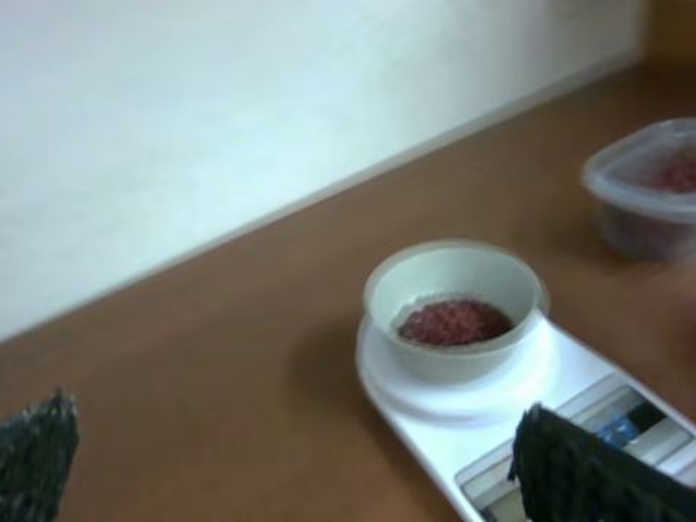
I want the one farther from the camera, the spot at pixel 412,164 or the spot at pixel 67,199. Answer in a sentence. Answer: Of the spot at pixel 412,164 and the spot at pixel 67,199, the more distant from the viewpoint is the spot at pixel 412,164.
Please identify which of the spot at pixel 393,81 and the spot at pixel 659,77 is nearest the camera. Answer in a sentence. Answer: Comparing how far the spot at pixel 393,81 and the spot at pixel 659,77 are from the camera, the nearer is the spot at pixel 393,81.
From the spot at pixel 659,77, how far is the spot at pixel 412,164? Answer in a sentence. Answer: The spot at pixel 412,164 lies at a distance from the spot at pixel 659,77 of about 45.2 centimeters.
